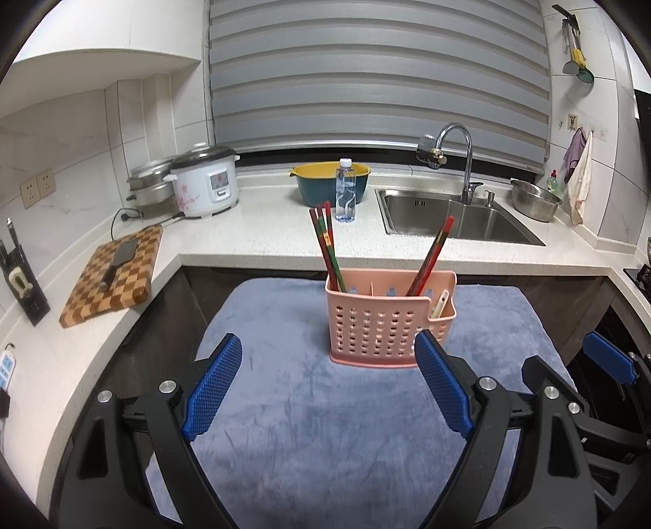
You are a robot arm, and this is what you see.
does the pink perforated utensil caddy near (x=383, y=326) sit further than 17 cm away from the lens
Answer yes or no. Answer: Yes.
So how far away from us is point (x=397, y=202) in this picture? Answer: 97 cm.
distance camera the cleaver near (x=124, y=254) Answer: 55 cm.
